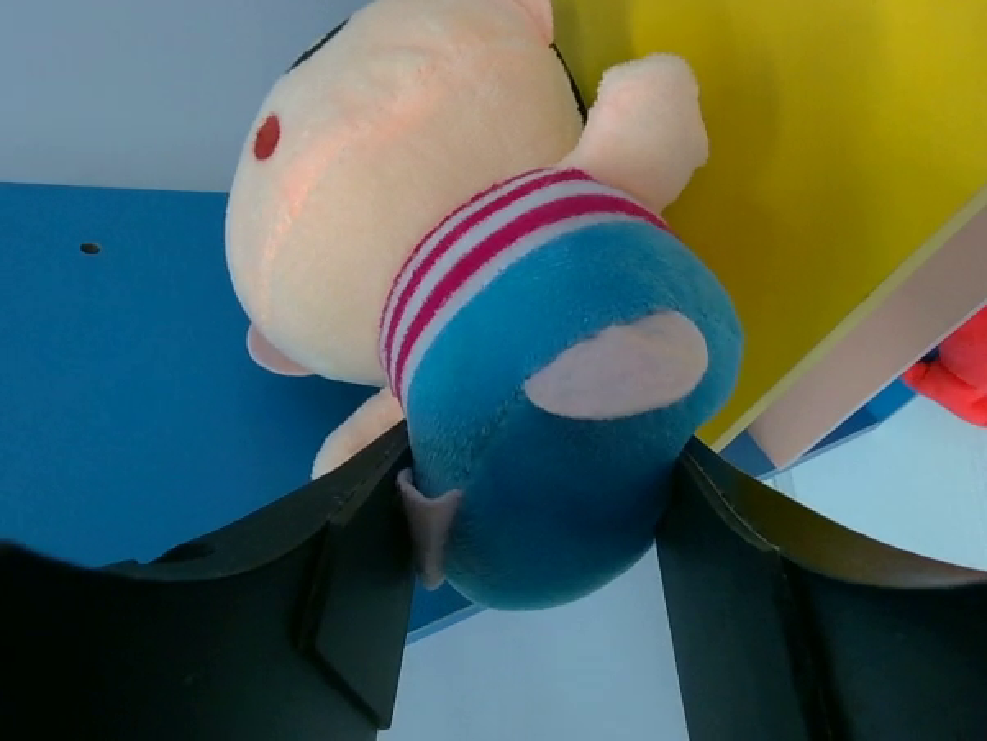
Which direction, right or left, gets the yellow board located at 876,84 over to the toy?
Answer:
Left.
To get the toy onto the yellow board located at 876,84, is the required image direction down or up?
Answer:
Up.
